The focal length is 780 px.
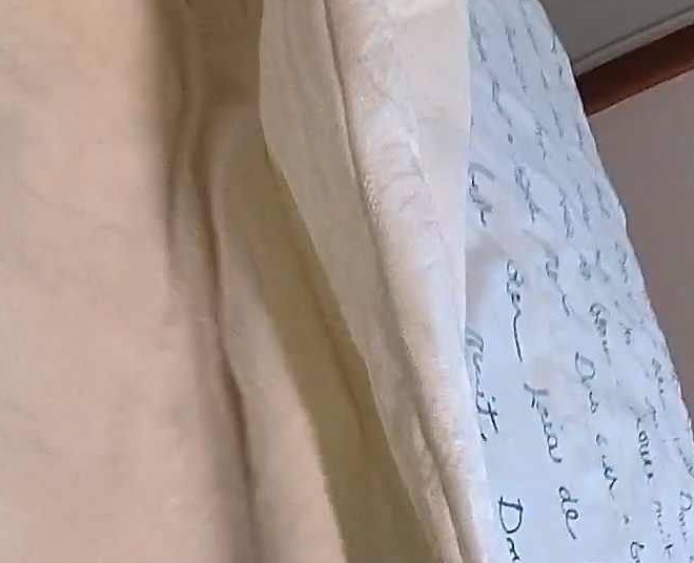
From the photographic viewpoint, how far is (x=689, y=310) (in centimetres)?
139.8

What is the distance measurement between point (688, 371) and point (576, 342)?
43.27 inches

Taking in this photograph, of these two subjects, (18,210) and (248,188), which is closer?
(18,210)

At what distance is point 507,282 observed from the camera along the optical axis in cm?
35.4

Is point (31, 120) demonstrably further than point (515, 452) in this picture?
No

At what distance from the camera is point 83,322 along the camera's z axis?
0.465 ft

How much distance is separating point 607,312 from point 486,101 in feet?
0.523

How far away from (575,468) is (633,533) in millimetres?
68

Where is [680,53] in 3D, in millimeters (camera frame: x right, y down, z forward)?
(672, -505, 1501)

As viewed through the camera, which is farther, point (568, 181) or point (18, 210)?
point (568, 181)

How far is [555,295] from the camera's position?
409 millimetres

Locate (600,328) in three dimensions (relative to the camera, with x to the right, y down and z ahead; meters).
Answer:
(0.154, 0.026, 0.462)

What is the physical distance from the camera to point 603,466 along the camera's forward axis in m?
0.363

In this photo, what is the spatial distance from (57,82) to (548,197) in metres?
0.371

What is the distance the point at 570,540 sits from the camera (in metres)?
0.296

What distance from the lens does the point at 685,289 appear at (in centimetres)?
141.3

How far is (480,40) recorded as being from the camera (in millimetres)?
490
